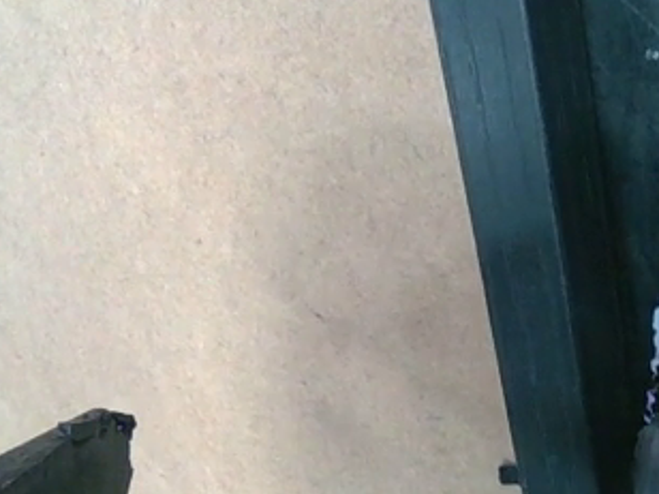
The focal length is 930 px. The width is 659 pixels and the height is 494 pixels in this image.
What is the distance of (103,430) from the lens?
140mm

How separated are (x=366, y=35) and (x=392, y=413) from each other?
0.229ft

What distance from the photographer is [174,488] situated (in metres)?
0.241

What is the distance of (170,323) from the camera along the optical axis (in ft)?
0.696

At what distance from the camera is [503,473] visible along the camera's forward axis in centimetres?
15.6

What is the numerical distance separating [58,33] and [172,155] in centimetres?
3.6

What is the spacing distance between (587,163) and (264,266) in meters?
0.071

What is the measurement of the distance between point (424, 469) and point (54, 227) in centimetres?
11.1

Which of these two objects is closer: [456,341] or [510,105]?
[510,105]

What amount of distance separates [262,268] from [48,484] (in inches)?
2.86

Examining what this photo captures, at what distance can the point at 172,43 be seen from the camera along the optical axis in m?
0.177

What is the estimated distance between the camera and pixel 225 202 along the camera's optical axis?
183 mm

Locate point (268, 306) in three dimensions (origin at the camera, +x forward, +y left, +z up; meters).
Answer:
(0.186, 0.012, -0.012)

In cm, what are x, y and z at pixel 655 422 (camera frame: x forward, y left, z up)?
(13.3, -4.9, -2.6)

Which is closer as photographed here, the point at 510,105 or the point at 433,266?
the point at 510,105

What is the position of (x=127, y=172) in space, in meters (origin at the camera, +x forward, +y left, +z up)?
(0.201, 0.042, 0.015)

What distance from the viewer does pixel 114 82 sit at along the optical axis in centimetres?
19.2

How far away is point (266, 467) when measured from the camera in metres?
0.208

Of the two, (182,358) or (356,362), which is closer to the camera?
(356,362)

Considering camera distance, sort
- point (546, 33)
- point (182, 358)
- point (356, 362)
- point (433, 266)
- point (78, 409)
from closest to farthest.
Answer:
1. point (546, 33)
2. point (433, 266)
3. point (356, 362)
4. point (182, 358)
5. point (78, 409)

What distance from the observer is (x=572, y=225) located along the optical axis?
13.4 cm

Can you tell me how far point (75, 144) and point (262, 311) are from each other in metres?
0.058

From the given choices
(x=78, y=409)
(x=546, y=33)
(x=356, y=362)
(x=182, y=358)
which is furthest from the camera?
(x=78, y=409)
